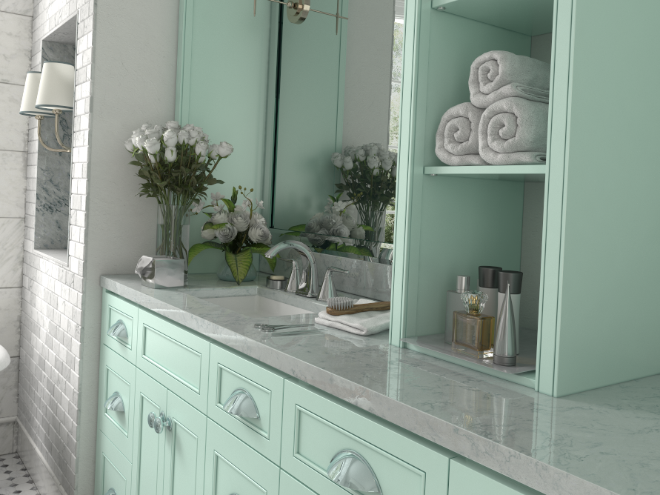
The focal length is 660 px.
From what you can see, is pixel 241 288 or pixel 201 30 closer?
pixel 241 288

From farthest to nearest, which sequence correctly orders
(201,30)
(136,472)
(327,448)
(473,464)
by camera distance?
(201,30), (136,472), (327,448), (473,464)

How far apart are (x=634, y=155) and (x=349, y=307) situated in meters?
0.89

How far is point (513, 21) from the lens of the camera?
169 cm

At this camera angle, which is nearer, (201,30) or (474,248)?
(474,248)

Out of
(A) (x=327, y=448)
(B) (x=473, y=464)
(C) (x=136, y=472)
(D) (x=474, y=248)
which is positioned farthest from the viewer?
(C) (x=136, y=472)

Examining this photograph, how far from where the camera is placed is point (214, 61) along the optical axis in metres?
2.87

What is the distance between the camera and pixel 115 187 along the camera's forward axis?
274cm

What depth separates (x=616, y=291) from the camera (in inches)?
54.0

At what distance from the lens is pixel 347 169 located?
100 inches

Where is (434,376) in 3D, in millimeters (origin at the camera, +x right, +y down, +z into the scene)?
(219, 270, 1394)

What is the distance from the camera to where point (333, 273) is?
2.61m

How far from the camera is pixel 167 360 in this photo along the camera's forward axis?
2.17 meters

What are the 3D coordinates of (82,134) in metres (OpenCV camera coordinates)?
(-1.03, -0.47, 2.72)

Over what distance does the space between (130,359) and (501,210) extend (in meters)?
1.45

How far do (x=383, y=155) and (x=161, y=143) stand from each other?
91 centimetres

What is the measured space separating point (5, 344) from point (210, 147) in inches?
72.2

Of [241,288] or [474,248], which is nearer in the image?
[474,248]

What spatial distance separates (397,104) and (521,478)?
1560 mm

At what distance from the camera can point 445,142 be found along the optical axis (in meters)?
1.55

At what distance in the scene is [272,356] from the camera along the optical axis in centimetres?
159

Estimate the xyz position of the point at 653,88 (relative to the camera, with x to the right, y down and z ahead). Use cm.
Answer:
(70, -35, 140)

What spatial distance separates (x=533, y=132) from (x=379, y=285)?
3.56 feet
